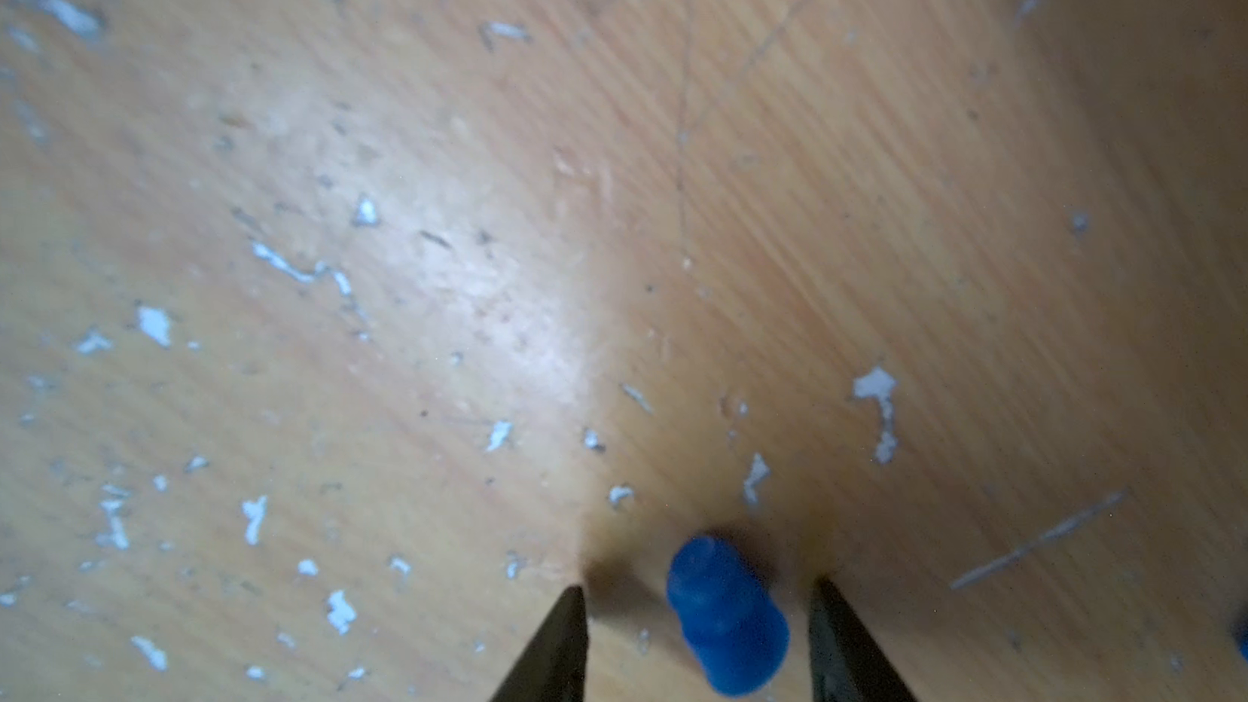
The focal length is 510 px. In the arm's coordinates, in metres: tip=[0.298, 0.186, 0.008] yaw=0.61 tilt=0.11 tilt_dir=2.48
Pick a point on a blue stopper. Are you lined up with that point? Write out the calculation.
Blue stopper: at (733, 624)
Going straight down, the gripper lands at: (688, 612)
Gap right in the picture: about 0.008 m
Gap up in the picture: about 0.008 m, ignoring height (the point only appears below the landing spot because of the viewpoint)
Picture right, in the arm's axes = (cos(yaw), sin(yaw)) = (cos(0.61), sin(0.61)) = (0.820, 0.573)
Picture up, in the arm's axes = (-sin(yaw), cos(yaw)) = (-0.573, 0.820)
Move = gap right * picture right + gap up * picture up = 0.008 * (0.820, 0.573) + 0.008 * (-0.573, 0.820) = (0.002, 0.011) m
New position = tip + move = (0.298, 0.186) + (0.002, 0.011) = (0.300, 0.197) m
Length of the move = sqrt(0.002^2 + 0.011^2) = 0.011 m
Lined up (within 0.02 m)? 0.011 < 0.02, so yes
